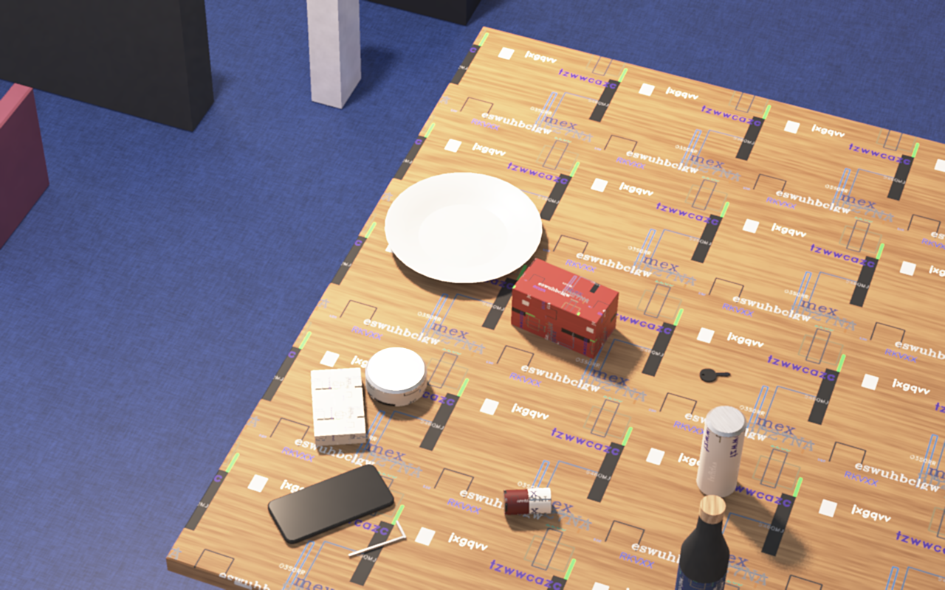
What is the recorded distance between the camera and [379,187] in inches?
178.48

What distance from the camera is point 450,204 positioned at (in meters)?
3.174

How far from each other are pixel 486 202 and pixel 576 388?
0.383 m

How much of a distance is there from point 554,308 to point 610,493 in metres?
0.289

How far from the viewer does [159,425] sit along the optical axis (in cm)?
406.3

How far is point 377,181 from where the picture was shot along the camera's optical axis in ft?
14.915

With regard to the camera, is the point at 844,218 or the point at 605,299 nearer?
the point at 605,299

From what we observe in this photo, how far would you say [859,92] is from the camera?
4.777m

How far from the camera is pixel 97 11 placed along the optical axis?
4.487 m

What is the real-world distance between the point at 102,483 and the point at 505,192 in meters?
1.198

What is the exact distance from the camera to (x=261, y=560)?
107.01 inches

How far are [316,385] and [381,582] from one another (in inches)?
13.02

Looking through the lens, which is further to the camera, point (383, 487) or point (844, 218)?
point (844, 218)

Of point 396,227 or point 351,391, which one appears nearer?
point 351,391

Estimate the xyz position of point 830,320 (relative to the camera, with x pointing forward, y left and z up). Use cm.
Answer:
(302.9, -51.4, -3.7)

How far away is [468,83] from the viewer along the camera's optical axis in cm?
337.3

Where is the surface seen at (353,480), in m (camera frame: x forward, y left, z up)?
(2.801, 0.158, -0.246)
